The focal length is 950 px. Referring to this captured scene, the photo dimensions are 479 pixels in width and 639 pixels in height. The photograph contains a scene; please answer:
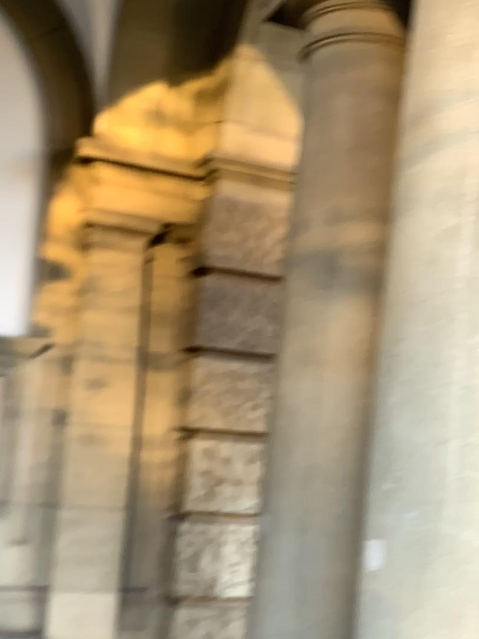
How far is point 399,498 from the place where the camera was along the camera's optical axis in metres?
2.03

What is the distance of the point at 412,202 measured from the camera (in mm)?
2128

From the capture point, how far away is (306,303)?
271 cm

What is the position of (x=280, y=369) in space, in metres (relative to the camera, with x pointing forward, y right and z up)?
(2.75, 0.12, -0.15)

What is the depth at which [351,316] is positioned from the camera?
2.63 meters

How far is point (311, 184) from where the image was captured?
2772 mm

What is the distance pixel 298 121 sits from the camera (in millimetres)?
2860

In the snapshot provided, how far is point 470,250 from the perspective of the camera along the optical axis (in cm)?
201

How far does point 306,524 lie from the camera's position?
2.58m

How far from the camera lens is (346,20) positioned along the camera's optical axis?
9.15 ft
